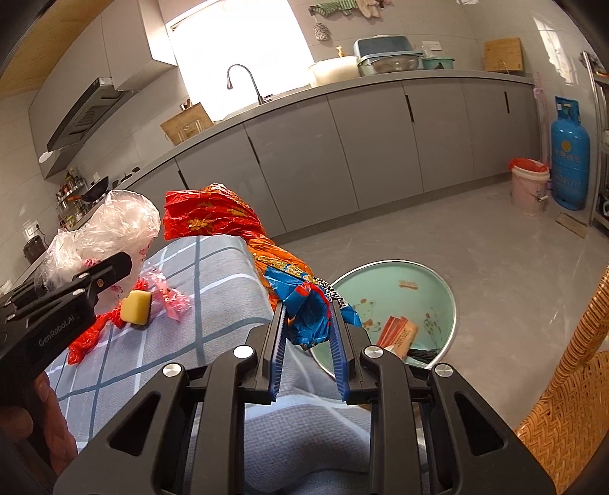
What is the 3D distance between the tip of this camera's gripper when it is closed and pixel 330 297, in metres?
0.02

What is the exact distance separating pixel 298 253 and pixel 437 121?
3.518ft

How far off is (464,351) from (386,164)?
95.9 cm

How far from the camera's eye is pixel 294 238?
136.6 centimetres

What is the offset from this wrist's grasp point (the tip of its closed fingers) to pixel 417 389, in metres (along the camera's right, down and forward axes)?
(0.036, 0.009, -0.068)

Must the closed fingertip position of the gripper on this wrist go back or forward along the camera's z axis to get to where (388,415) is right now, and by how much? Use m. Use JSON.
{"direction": "back", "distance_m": 0.082}

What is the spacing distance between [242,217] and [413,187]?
1.28 meters

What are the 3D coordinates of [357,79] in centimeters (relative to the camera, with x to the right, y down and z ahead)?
(24.9, -81.2, 88.3)

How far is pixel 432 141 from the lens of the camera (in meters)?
1.05

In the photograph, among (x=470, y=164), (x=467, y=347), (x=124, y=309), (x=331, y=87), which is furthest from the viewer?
(x=470, y=164)

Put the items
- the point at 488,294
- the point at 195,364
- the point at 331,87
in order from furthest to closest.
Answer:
the point at 331,87 → the point at 488,294 → the point at 195,364

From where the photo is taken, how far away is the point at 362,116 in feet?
3.27

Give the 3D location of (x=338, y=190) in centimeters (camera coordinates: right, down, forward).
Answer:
(17.6, -31.6, 120.6)

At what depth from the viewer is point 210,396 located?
0.175 feet

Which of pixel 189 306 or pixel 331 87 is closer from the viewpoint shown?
pixel 189 306

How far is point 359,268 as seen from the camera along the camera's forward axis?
0.39 m

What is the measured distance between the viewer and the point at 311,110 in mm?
981

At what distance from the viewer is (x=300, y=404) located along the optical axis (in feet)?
0.49

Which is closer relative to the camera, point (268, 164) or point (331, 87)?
point (331, 87)

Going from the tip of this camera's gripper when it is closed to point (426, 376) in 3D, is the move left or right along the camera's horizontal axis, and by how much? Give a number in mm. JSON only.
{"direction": "right", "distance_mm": 43}

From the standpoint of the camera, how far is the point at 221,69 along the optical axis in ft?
4.06

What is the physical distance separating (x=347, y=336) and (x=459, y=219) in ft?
4.11

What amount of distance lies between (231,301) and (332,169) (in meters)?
1.01

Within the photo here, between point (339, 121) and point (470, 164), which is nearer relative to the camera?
point (339, 121)

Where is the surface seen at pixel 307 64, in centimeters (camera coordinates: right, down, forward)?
(1.8, -128.9, 126.0)

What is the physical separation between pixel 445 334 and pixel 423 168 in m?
1.11

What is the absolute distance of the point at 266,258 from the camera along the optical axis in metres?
0.14
